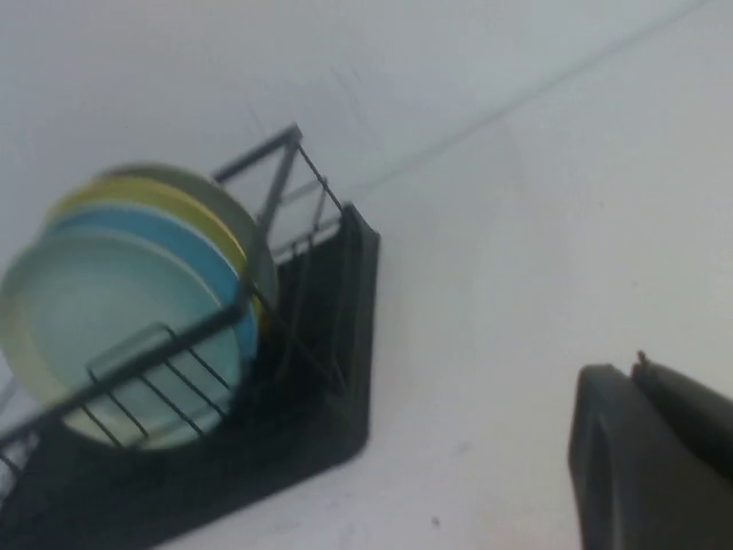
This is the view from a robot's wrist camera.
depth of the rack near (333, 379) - 0.468 m.
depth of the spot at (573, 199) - 0.540 m.
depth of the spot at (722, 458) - 0.088 m.
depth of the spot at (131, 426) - 0.556 m.
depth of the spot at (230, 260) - 0.526 m.
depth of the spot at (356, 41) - 0.739 m.
